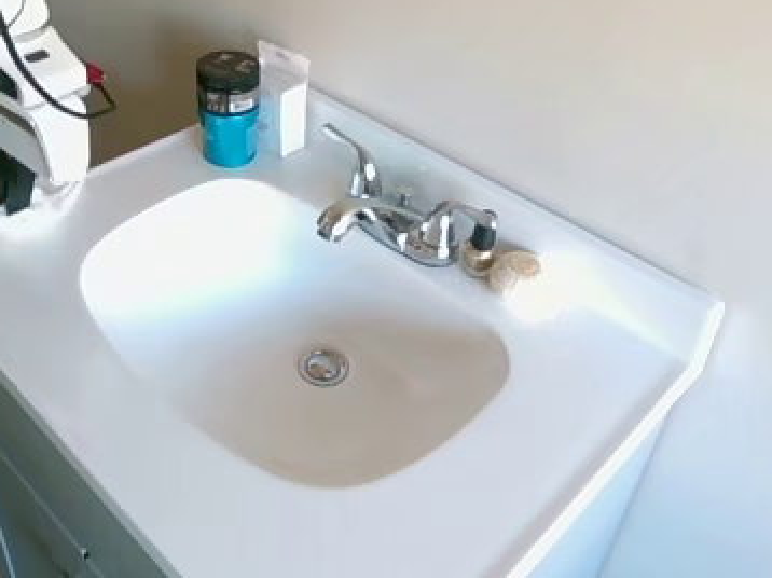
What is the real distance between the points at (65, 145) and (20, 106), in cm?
4.9
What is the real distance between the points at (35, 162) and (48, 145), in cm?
4.0
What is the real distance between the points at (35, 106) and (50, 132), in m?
0.03
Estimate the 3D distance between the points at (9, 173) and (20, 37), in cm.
15.4
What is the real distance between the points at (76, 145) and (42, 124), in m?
0.04
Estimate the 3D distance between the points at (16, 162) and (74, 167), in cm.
8.4
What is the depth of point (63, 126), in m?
0.72
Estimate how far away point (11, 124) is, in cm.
75.3
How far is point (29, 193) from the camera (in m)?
0.84
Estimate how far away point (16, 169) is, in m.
0.80
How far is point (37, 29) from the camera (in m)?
0.72
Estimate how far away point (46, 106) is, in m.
0.71
